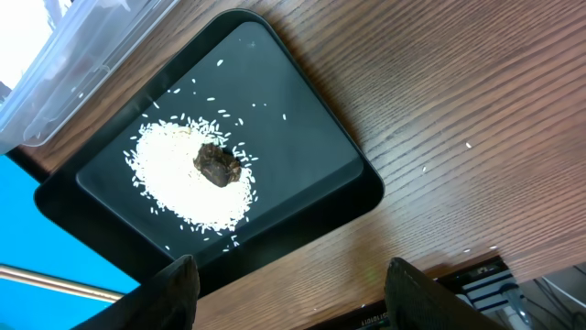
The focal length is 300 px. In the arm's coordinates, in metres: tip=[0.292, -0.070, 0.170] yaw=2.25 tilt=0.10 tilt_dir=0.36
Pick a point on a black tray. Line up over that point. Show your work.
Black tray: at (302, 109)
Going straight down, the gripper lands at: (298, 100)
Gap right in the image ≈ 0.004 m
Gap up in the image ≈ -0.008 m
Image right, in the arm's axes = (cos(yaw), sin(yaw)) = (cos(2.25), sin(2.25)) = (-0.628, 0.778)
Image up, in the arm's axes = (-sin(yaw), cos(yaw)) = (-0.778, -0.628)
Move = gap right * image right + gap up * image up = 0.004 * (-0.628, 0.778) + (-0.008) * (-0.778, -0.628) = (0.004, 0.008) m
New position = tip + move = (0.292, -0.070) + (0.004, 0.008) = (0.296, -0.062) m
Length of the move = sqrt(0.004^2 + 0.008^2) = 0.009 m
Already lined up (within 0.02 m)? 0.009 < 0.02, so yes
